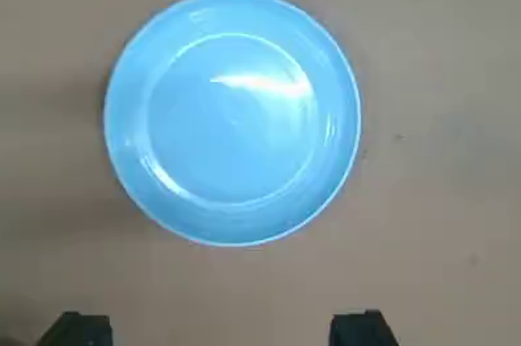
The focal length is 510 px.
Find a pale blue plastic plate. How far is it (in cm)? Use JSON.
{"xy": [233, 112], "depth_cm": 40.9}
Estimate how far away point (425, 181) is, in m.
0.442
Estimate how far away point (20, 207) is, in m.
0.407
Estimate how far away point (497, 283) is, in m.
0.465
